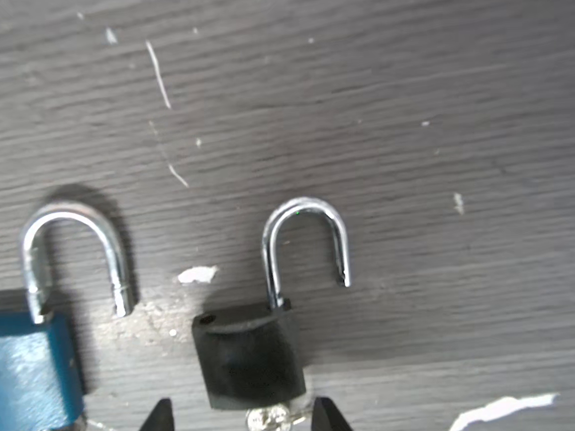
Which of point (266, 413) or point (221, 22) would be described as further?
point (266, 413)

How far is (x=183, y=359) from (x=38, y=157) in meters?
0.077

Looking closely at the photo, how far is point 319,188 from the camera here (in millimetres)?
102

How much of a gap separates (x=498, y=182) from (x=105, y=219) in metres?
0.116

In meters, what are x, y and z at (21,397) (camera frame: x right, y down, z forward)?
(-0.086, 0.055, 0.096)

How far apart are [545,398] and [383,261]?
7.3 cm

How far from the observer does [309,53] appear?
9.3 centimetres

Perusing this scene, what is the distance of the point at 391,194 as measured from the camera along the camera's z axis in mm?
103

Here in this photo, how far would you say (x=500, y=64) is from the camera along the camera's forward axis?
9.7cm

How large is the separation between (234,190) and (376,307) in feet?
0.190

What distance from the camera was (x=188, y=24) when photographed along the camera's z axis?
89mm

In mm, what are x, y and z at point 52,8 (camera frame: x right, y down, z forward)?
(-64, -53, 85)

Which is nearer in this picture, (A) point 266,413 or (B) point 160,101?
(B) point 160,101

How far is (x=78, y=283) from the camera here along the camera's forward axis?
0.103 m

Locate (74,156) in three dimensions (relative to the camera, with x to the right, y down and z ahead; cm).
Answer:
(-6.5, -1.7, 9.4)

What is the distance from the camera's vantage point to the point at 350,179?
0.101m

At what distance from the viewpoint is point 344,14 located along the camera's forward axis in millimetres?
91

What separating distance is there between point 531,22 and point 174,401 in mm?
151

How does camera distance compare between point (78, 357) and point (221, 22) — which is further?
point (78, 357)

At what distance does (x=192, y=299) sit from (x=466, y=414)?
10.2 centimetres

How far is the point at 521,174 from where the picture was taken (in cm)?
10.4
